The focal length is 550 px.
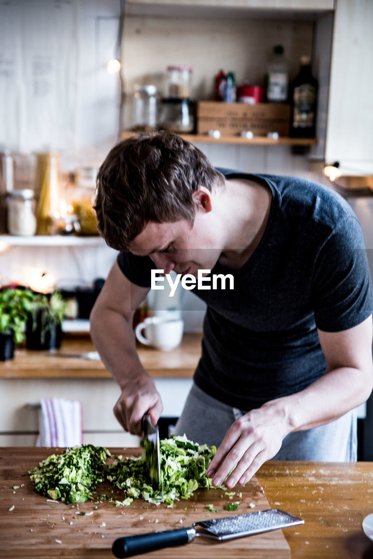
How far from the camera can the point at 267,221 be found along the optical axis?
1094 millimetres

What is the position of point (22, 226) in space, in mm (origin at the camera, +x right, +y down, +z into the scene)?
(-636, -204, 2135)

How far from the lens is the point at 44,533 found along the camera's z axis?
82cm

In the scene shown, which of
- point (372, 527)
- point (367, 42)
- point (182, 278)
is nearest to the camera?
point (372, 527)

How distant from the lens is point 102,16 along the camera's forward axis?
217 centimetres

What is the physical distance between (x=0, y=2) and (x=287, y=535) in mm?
2160

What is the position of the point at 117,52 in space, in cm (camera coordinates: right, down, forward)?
(-27, -90, 219)

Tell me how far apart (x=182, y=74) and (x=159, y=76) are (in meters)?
0.12

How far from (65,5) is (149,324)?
50.9 inches

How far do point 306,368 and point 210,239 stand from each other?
0.44 m

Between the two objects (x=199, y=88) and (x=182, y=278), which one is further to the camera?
(x=199, y=88)

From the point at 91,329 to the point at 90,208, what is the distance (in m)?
0.91

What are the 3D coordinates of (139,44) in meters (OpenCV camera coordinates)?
(-0.18, -0.93, 2.18)

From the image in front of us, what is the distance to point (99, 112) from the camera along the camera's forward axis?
7.33 feet

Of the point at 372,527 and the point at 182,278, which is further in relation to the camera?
the point at 182,278

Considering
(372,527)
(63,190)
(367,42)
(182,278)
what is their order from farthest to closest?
(63,190)
(367,42)
(182,278)
(372,527)

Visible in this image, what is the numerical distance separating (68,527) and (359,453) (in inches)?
54.2

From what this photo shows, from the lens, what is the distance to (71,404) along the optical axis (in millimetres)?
1823

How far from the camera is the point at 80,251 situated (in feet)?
7.57

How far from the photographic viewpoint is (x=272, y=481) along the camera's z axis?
1038mm

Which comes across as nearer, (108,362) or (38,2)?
(108,362)

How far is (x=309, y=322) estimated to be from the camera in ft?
3.98

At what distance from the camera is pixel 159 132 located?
3.37ft
